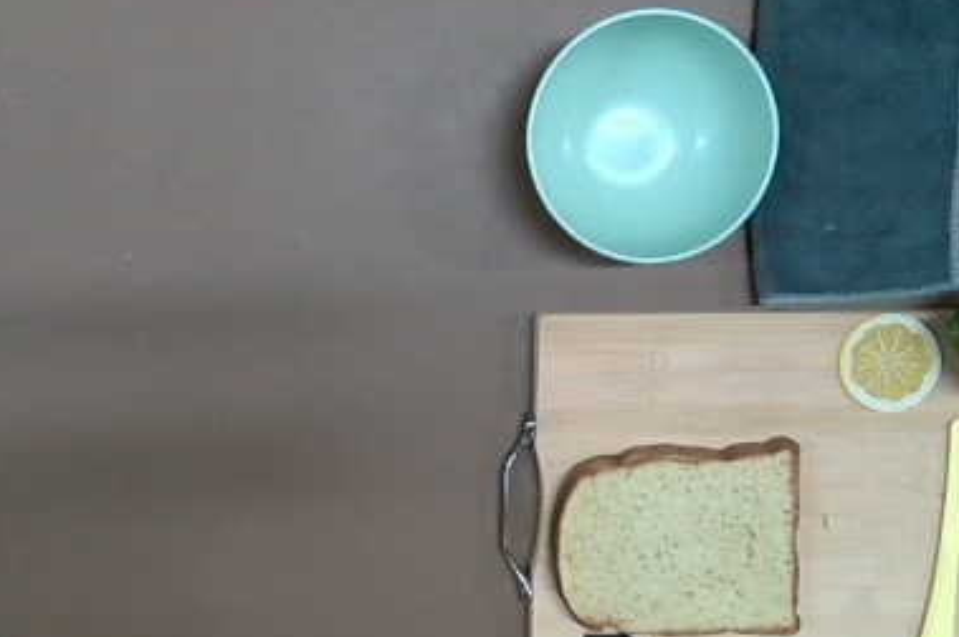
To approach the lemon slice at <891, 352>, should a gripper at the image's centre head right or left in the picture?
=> right
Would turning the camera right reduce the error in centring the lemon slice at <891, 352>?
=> yes
